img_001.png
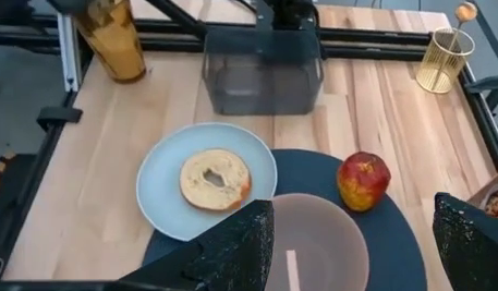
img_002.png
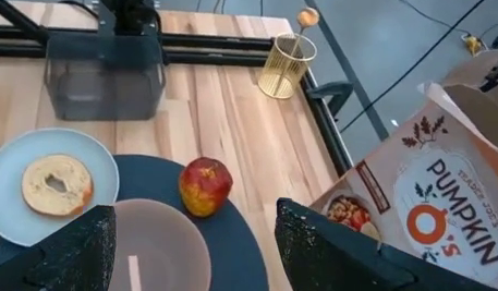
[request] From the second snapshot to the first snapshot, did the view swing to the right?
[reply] No
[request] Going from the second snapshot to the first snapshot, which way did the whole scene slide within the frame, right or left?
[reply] Right
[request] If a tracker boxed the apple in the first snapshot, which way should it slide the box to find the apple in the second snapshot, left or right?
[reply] Left
